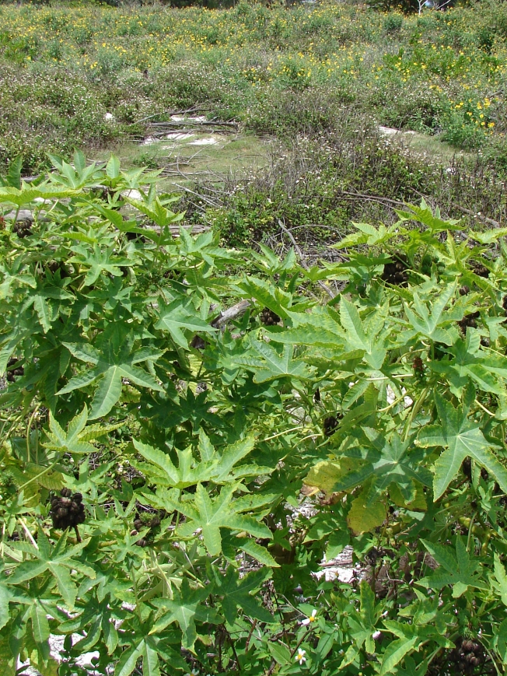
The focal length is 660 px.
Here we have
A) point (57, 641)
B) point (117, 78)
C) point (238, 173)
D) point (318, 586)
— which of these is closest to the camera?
point (318, 586)

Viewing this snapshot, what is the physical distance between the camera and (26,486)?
4.82 ft

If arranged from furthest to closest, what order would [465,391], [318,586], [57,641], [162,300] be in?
[57,641]
[318,586]
[162,300]
[465,391]

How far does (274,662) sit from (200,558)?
0.61 m

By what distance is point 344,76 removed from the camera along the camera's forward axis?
10.0 meters

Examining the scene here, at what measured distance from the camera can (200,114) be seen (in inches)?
398

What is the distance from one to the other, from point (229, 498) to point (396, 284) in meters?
0.72

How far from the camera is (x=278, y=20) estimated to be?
52.1 ft

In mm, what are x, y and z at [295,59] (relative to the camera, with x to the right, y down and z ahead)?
(712, -4774, 11045)

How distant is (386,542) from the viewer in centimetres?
155

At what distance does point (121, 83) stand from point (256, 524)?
10583 mm

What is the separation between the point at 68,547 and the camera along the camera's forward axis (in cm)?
146

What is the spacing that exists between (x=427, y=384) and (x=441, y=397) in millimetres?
65

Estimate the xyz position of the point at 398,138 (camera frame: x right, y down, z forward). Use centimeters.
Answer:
(168, -232, 745)

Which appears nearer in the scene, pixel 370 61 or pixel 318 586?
pixel 318 586

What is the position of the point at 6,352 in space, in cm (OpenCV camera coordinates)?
(-49, 3, 136)

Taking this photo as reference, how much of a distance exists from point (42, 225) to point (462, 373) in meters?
0.91

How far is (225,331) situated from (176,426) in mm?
264

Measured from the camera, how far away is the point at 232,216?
590 cm

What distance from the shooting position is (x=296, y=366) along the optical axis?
1.27 metres

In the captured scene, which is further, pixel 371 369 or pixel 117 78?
pixel 117 78

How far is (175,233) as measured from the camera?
513cm

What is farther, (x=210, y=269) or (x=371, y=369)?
(x=210, y=269)
